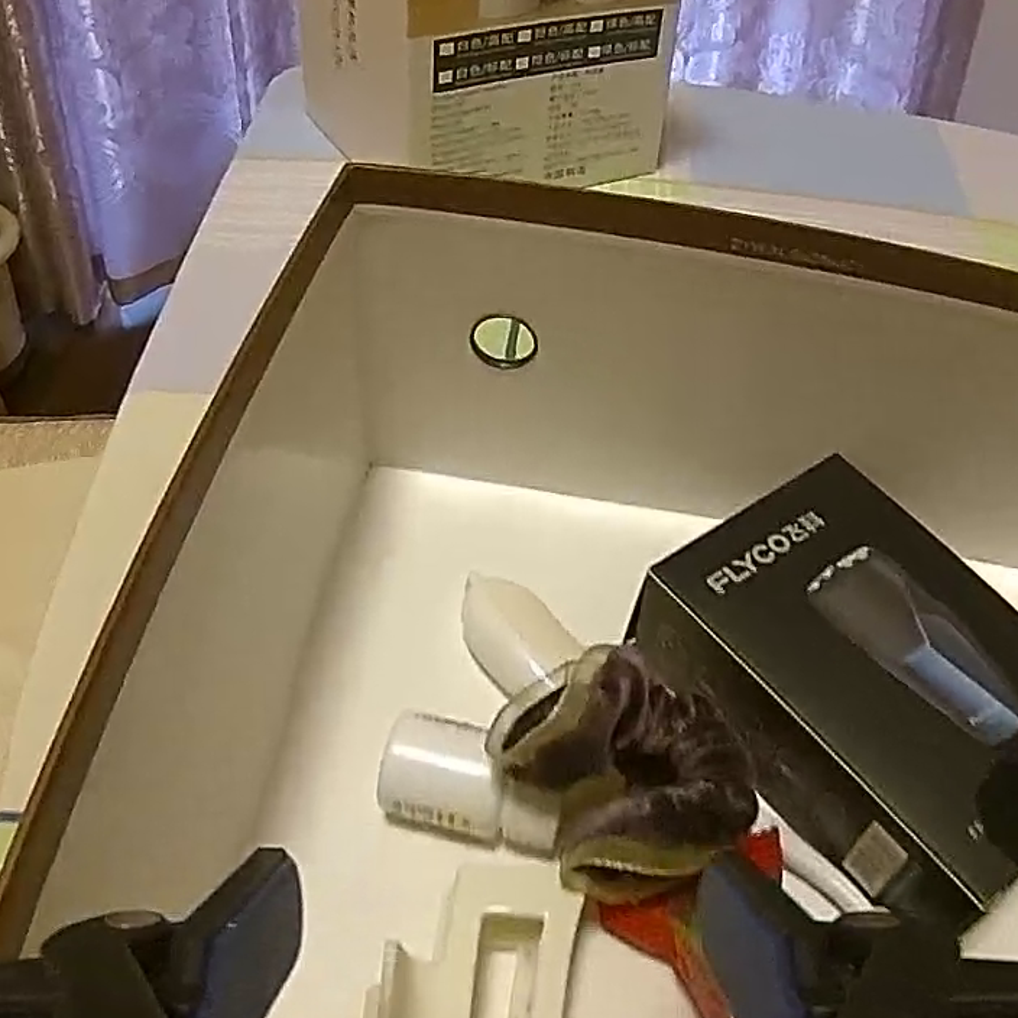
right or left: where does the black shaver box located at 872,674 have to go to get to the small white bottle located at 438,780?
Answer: left
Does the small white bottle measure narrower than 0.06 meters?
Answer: Yep
